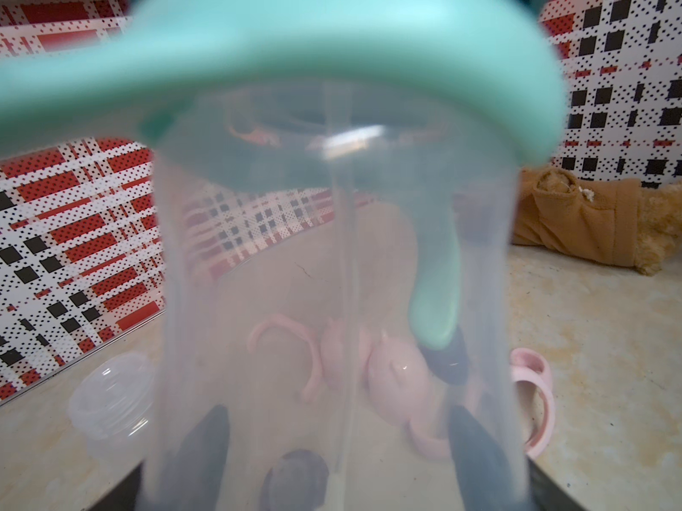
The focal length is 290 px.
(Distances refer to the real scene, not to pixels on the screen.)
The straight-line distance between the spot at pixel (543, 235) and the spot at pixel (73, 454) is 25.0 inches.
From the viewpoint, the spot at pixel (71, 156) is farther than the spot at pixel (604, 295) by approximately 3.2 inches.
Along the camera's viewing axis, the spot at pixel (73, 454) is 12.5 inches out.
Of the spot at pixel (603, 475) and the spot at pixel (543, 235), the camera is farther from the spot at pixel (543, 235).
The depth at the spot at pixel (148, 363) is 8.1 inches.
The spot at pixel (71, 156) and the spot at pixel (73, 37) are 6.1 inches apart.
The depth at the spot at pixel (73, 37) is 15.5 inches.
